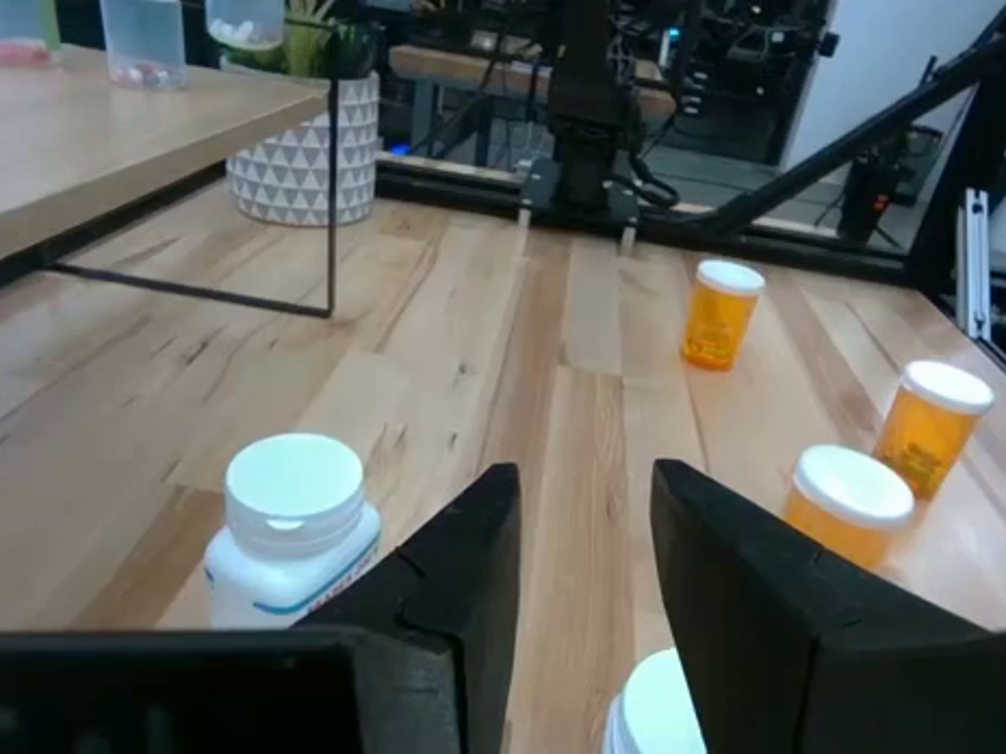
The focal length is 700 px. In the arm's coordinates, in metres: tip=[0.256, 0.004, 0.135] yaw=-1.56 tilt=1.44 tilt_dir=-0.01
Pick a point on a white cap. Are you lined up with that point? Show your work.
White cap: at (848, 484)
Spot straight below the gripper: below the image
Offset right in the image ≈ 0.130 m
Offset up in the image ≈ 0.134 m
Image right, in the arm's axes = (cos(yaw), sin(yaw)) = (cos(-1.56), sin(-1.56)) = (0.011, -1.000)
Image up, in the arm's axes = (-sin(yaw), cos(yaw)) = (1.000, 0.011)
Move = offset right · image right + offset up · image up = 0.130 · (0.011, -1.000) + 0.134 · (1.000, 0.011) = (0.135, -0.129) m
Goal = tip + move = (0.256, 0.004) + (0.135, -0.129) = (0.391, -0.125) m
Length of the move = √(0.135² + (-0.129)²) = 0.187 m
Lined up (within 0.02 m)? 0.187 ≥ 0.02, so no
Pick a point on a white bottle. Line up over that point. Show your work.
White bottle: at (293, 547)
Spot straight below the gripper: below the image
Offset right in the image ≈ -0.062 m
Offset up in the image ≈ 0.062 m
Image right, in the arm's axes = (cos(yaw), sin(yaw)) = (cos(-1.56), sin(-1.56)) = (0.011, -1.000)
Image up, in the arm's axes = (-sin(yaw), cos(yaw)) = (1.000, 0.011)
Move = offset right · image right + offset up · image up = -0.062 · (0.011, -1.000) + 0.062 · (1.000, 0.011) = (0.061, 0.063) m
Goal = tip + move = (0.256, 0.004) + (0.061, 0.063) = (0.317, 0.067) m
Length of the move = √(0.061² + 0.063²) = 0.088 m
Already lined up (within 0.02 m)? 0.088 ≥ 0.02, so no
